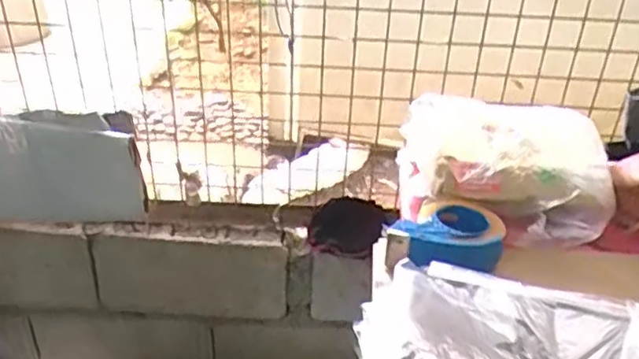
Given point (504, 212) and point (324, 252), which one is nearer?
point (504, 212)

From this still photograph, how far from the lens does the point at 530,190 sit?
0.893m

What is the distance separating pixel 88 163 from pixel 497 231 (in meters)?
0.722

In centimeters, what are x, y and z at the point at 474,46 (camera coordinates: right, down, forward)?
(26.9, -23.1, 106.0)

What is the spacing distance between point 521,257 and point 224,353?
745 mm

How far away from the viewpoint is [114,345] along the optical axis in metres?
1.358

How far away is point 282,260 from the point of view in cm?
123.6

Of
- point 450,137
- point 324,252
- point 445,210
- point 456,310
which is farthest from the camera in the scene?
point 324,252

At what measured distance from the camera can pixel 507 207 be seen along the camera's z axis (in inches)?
35.51

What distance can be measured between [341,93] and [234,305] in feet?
1.654

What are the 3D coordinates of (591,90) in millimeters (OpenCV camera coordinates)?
(482, -157, 1083)

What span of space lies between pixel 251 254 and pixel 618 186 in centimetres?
67.9

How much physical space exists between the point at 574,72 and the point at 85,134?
86.4 centimetres

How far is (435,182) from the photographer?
92.2 cm

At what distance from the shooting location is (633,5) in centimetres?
101.0

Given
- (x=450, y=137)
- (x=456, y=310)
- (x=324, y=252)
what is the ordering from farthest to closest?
(x=324, y=252) > (x=450, y=137) > (x=456, y=310)

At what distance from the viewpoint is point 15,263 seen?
4.160 ft

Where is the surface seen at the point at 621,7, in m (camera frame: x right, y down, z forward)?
(0.501, -0.285, 1.014)

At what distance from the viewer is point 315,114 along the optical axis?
1.159 meters

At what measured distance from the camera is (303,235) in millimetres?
1250

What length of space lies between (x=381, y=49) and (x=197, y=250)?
1.755ft

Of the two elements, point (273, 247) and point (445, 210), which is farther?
point (273, 247)
